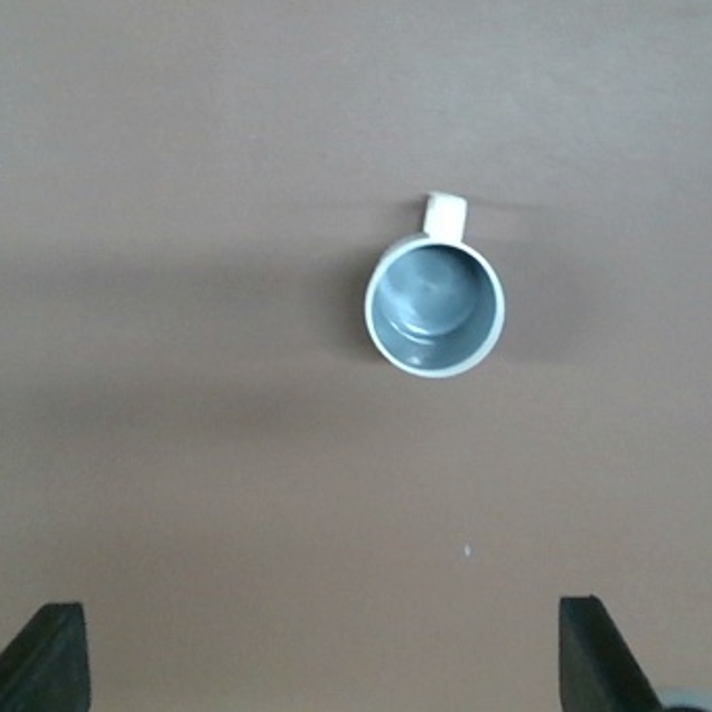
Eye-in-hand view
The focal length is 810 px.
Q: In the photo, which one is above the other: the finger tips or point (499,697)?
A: the finger tips
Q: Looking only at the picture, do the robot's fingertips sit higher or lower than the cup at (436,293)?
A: lower
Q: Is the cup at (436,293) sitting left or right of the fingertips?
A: right
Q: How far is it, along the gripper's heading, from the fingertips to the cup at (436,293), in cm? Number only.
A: 41.3
